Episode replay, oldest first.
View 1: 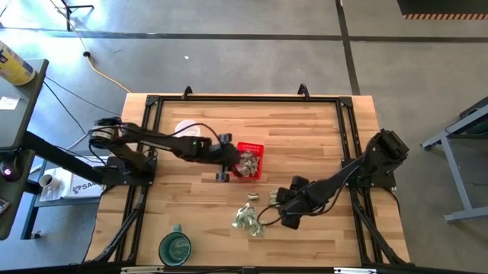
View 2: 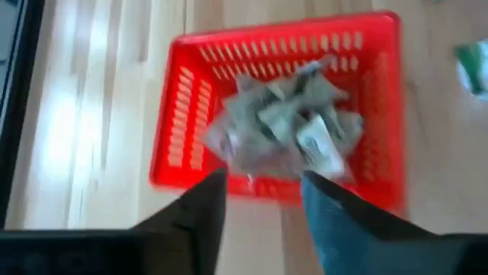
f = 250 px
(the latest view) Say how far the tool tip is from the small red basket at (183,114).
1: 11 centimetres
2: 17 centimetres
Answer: 1: 11 centimetres
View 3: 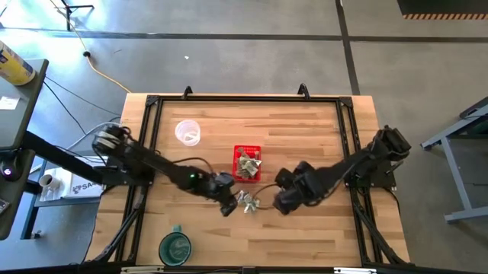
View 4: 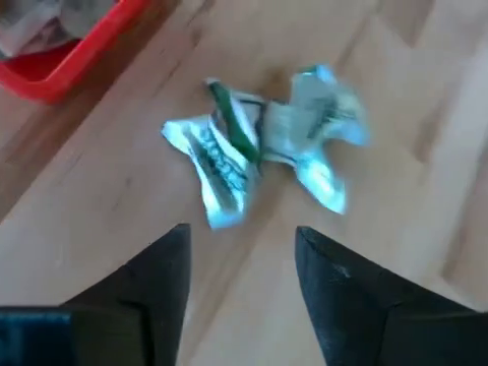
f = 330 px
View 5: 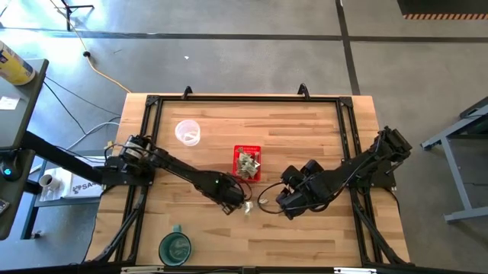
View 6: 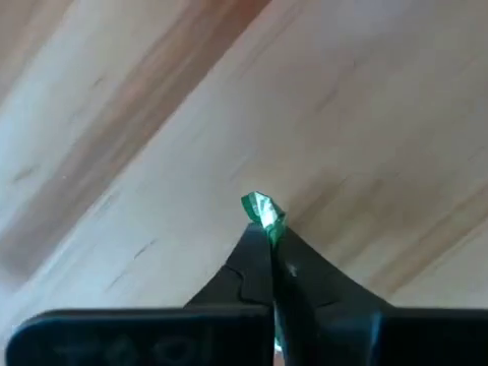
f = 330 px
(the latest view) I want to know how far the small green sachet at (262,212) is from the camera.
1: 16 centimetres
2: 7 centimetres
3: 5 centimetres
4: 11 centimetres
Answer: 4: 11 centimetres
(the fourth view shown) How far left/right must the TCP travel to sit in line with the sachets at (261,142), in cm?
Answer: 1 centimetre right.
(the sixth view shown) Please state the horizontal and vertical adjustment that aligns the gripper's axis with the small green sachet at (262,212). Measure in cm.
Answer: 0 centimetres left, 1 centimetre up.
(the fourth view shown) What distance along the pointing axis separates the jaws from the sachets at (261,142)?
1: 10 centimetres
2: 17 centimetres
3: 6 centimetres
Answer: 3: 6 centimetres
